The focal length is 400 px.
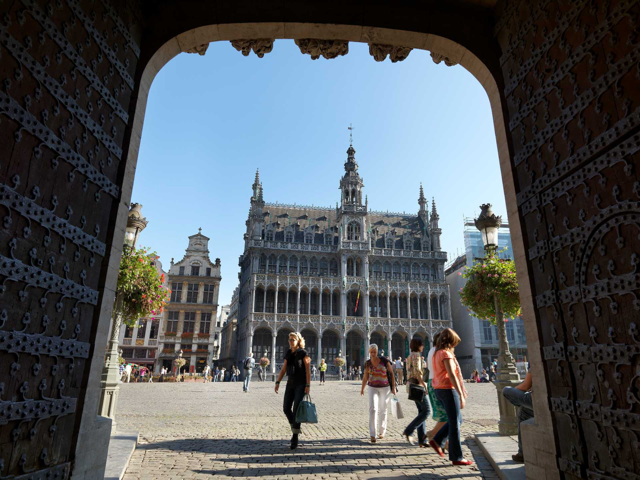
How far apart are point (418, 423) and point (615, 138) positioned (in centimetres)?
483

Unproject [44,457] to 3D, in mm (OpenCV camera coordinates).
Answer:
(-2020, 1596, 2955)

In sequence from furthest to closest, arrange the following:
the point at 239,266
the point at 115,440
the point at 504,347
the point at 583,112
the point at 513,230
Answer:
the point at 239,266 → the point at 504,347 → the point at 115,440 → the point at 513,230 → the point at 583,112

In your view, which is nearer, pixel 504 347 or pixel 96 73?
pixel 96 73

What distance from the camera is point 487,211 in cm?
827

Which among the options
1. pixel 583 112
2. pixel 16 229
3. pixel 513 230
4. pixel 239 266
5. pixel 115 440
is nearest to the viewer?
pixel 16 229

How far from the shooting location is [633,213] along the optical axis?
2.80m

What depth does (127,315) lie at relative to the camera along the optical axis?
8664 millimetres

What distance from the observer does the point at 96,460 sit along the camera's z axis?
3.65 m

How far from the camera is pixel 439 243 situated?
4838 centimetres

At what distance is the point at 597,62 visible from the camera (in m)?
3.24

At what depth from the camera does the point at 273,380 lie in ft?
113

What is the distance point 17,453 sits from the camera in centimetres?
272

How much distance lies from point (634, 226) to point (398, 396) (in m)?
16.4

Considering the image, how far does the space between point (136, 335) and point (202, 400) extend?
3065cm

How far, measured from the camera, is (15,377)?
8.91 feet

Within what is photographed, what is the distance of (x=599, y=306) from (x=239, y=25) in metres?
4.69

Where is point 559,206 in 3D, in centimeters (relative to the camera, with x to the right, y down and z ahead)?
(215, -30, 362)

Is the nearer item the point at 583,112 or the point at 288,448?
the point at 583,112

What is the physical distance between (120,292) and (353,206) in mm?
39090

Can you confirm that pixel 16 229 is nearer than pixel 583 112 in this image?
Yes

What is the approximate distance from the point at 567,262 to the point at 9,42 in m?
4.57

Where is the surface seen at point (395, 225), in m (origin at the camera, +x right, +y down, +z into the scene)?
(9.67, -1.84, 51.69)
